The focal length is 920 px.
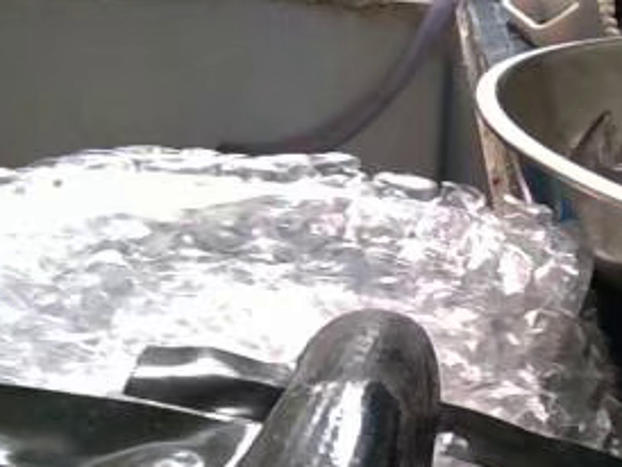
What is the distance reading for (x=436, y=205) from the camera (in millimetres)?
147

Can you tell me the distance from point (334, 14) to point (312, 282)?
436 millimetres

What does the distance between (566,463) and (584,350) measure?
23 mm

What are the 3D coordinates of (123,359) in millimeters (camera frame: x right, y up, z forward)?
(-23, -16, 117)

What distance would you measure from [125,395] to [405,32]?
457 millimetres

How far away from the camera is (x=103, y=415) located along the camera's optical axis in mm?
107

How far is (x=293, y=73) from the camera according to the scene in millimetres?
564

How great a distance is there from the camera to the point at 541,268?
0.135 metres

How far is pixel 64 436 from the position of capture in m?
0.106

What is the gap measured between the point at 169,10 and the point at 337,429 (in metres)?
0.516

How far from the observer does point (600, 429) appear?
0.388 feet

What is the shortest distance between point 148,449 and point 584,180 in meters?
0.083

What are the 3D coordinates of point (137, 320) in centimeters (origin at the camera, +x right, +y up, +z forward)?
(-2.2, -1.1, 12.0)

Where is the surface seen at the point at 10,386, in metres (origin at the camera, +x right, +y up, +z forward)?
(-0.035, -0.018, 0.111)

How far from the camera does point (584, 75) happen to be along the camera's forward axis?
23.5cm

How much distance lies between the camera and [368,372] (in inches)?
3.13

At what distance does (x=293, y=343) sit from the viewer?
0.121 m
